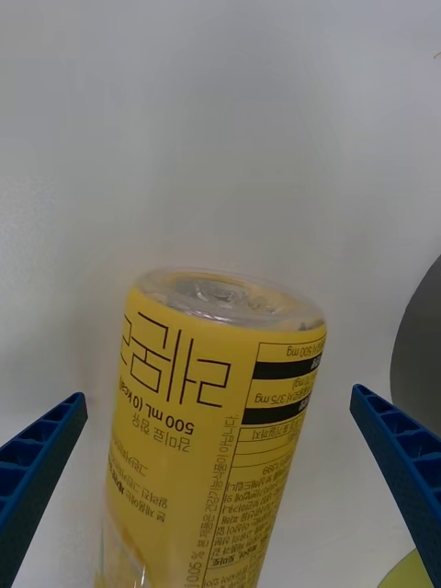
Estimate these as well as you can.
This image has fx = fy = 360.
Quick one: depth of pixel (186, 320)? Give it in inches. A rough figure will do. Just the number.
3

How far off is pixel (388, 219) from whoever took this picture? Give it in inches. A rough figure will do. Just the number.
6

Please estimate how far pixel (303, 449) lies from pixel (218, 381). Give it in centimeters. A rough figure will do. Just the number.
12

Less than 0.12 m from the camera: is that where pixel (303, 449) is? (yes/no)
No.

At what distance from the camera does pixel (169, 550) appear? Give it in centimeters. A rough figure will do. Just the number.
10

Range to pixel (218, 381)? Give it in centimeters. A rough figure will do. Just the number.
9

